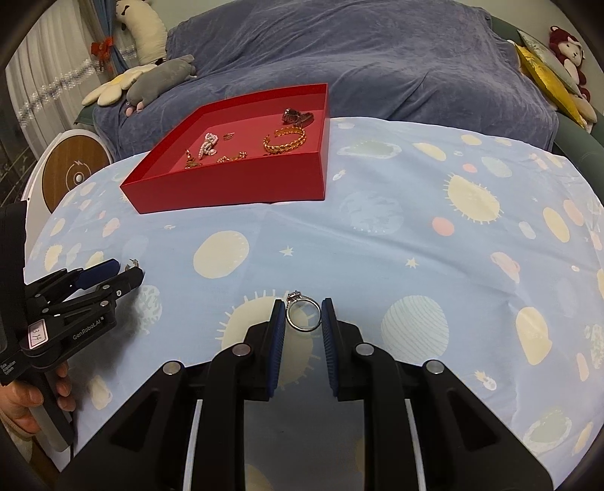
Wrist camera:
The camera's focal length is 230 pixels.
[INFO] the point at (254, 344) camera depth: 8.5 centimetres
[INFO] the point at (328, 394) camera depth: 11.3 centimetres
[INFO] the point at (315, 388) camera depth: 11.6 centimetres
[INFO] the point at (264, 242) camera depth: 18.9 centimetres
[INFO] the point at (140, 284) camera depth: 17.8 centimetres
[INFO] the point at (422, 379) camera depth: 6.1 centimetres
